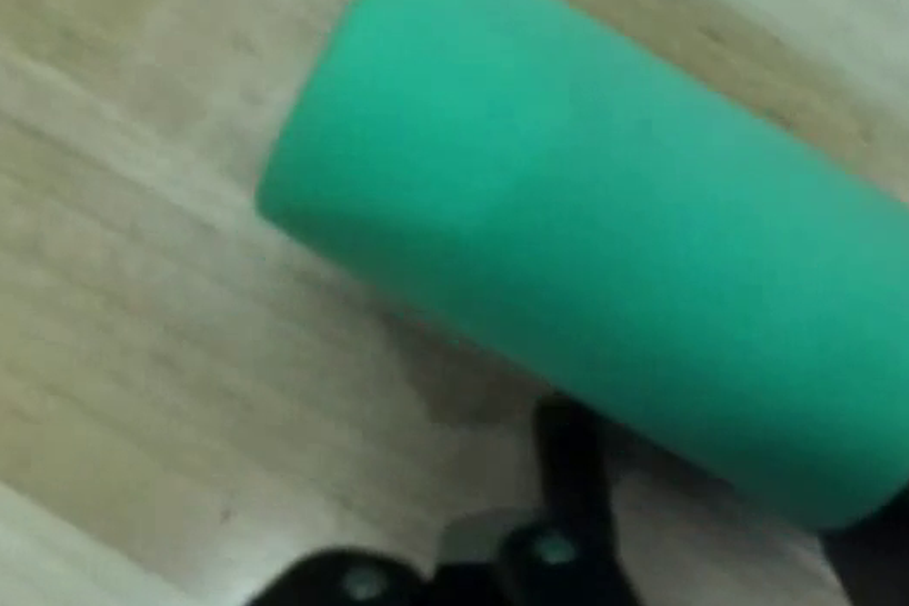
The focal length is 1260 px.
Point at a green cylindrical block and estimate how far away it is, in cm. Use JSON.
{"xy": [513, 170], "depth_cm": 12.6}
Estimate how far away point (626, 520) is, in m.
0.173
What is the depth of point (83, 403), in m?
0.171
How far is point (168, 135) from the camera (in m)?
0.162
